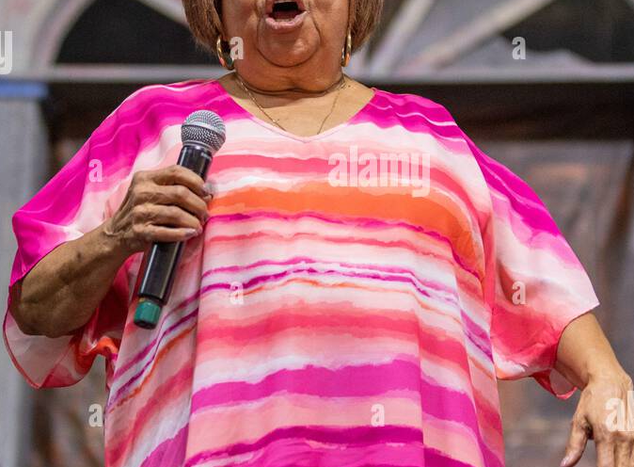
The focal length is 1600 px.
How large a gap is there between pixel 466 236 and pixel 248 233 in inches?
9.9

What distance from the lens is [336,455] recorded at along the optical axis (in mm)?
1620

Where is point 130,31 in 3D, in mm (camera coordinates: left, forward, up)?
(612, 5275, 662)

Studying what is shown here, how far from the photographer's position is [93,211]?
5.93 feet

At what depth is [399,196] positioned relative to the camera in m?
1.73

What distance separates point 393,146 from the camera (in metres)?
1.76

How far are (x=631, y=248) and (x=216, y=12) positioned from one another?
349 cm

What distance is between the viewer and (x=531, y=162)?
5287mm

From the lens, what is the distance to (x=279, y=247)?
1695 mm

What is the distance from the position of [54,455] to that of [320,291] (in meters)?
3.73

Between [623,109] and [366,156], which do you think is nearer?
[366,156]

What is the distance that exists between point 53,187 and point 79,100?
358 cm

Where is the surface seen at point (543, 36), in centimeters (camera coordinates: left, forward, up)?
(-74, 518, 64)

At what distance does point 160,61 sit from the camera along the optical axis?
17.2 ft

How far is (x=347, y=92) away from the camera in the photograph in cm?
189

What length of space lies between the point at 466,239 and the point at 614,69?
3.47 meters

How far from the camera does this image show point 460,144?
1.85m

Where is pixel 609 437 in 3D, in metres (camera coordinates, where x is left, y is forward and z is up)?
(-0.30, 1.66, -0.21)

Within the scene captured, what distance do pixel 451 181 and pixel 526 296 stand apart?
0.57 feet
